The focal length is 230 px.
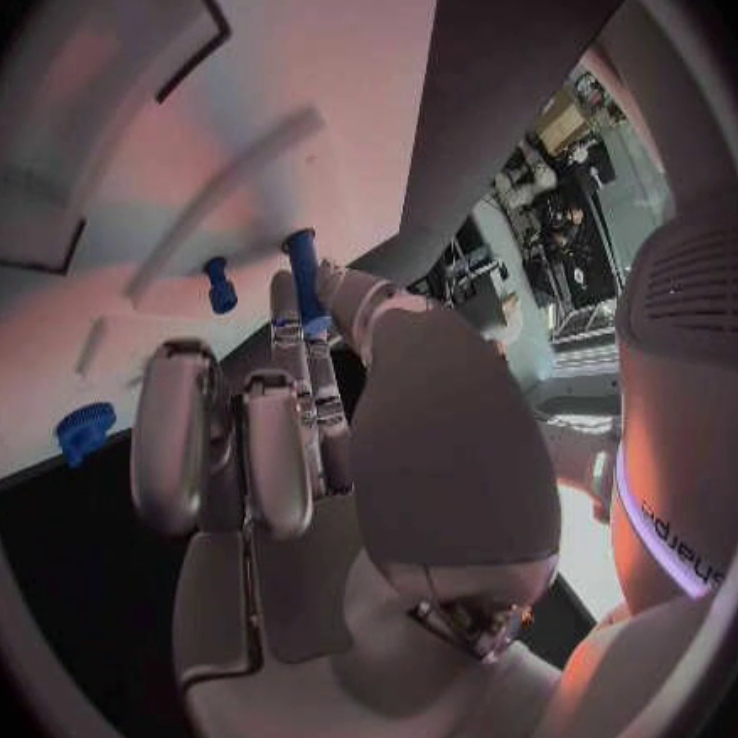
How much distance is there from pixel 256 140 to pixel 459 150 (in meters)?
0.147

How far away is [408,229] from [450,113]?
14.3 cm

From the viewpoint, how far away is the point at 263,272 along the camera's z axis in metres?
0.133

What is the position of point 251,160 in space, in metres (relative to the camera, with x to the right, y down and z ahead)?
(-0.043, -0.061, 0.063)

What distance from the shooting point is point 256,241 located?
0.337ft

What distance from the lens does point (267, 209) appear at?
0.292 ft

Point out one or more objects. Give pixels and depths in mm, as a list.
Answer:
- blue peg [304, 275]: 120 mm

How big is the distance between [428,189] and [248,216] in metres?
0.154

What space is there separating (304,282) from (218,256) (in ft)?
0.158

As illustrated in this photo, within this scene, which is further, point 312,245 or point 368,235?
point 368,235

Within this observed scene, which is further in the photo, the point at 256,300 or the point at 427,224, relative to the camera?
the point at 427,224

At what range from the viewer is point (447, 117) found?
9.4cm

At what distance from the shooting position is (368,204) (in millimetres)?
141

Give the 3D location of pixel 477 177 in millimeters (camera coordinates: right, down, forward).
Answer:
(115, -160, 189)

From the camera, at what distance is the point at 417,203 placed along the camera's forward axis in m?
0.184

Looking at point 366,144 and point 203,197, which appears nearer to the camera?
point 203,197

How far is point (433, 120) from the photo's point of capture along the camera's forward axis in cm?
9.3

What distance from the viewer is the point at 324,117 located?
0.065 meters
